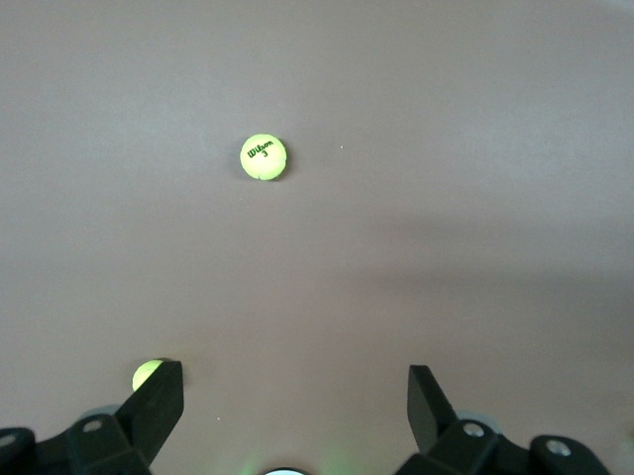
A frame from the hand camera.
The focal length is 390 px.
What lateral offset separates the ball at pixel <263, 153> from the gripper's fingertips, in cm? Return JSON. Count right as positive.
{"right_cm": -7.3}
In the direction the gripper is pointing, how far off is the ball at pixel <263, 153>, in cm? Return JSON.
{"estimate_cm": 40.7}
